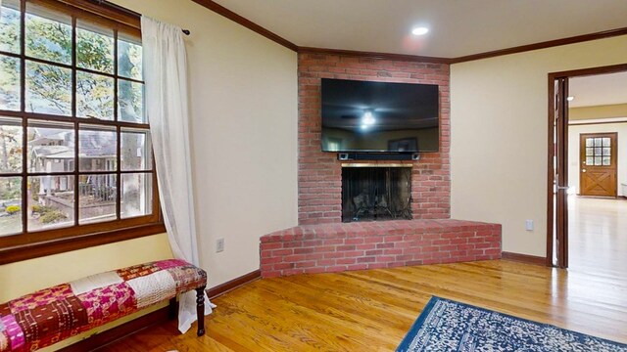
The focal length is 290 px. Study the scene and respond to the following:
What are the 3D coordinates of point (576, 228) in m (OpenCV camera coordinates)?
(4.53, 0.90, 4.95)

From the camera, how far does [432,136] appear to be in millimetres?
3600

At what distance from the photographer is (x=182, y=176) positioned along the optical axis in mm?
2139

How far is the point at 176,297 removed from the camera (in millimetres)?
2217

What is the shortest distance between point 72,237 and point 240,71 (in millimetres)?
1853

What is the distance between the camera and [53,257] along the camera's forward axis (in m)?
1.63

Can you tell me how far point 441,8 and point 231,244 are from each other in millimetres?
2800

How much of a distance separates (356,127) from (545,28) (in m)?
2.07

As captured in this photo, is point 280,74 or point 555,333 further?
point 280,74

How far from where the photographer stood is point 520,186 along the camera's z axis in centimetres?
338

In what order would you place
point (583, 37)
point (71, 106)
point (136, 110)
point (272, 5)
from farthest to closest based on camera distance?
point (583, 37)
point (272, 5)
point (136, 110)
point (71, 106)

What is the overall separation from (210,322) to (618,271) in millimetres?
4046

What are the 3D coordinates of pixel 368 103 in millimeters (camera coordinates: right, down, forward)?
(666, -878, 3461)

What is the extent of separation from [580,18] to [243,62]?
3.13m

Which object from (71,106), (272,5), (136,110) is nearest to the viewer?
(71,106)

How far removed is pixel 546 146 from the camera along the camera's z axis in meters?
3.23

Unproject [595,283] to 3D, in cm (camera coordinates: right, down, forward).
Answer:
(268, 102, 273)

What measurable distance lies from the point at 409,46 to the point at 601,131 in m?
9.77

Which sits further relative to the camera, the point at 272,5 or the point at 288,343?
the point at 272,5

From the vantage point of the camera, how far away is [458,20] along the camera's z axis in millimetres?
2664

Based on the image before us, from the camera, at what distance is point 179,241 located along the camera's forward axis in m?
2.12

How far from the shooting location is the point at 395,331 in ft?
6.46

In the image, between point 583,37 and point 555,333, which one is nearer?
point 555,333
